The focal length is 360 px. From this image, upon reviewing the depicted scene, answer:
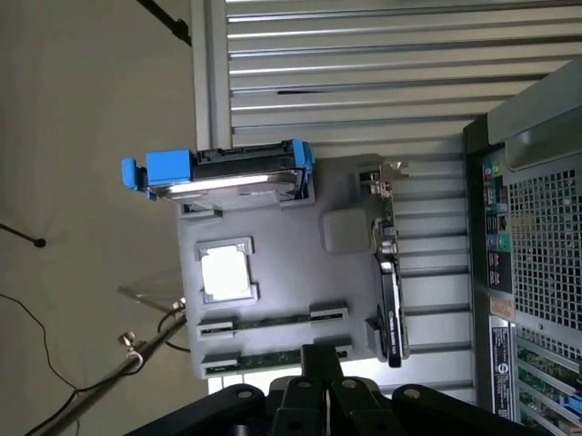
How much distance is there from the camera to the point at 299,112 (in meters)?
0.380

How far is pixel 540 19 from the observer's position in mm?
380

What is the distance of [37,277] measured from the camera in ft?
3.996

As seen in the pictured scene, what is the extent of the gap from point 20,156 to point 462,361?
1.473m

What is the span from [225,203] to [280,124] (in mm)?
130

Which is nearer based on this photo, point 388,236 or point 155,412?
point 388,236

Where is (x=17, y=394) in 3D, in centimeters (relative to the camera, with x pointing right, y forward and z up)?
(-92.6, 120.4, -58.7)

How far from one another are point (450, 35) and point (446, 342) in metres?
0.326

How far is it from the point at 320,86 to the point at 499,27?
0.203 meters

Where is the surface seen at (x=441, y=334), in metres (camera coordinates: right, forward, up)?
(0.156, 0.367, -0.116)

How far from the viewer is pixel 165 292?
1210 mm

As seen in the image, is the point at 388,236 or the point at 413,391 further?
the point at 388,236

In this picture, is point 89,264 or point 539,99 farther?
point 89,264

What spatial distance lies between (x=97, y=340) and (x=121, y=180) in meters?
0.553

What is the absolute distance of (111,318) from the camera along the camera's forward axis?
121.1 centimetres

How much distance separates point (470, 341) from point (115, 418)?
50.67 inches

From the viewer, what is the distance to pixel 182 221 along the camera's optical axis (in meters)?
0.366

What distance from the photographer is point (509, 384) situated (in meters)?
0.348

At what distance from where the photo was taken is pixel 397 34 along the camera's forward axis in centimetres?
38.2

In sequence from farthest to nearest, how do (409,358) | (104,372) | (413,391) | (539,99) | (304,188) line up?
(104,372) > (409,358) > (304,188) > (539,99) > (413,391)

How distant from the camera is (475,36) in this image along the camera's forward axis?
0.380m

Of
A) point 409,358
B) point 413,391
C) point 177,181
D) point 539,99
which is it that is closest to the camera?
point 413,391

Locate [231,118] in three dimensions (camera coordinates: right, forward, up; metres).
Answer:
(-0.063, 0.380, 0.110)
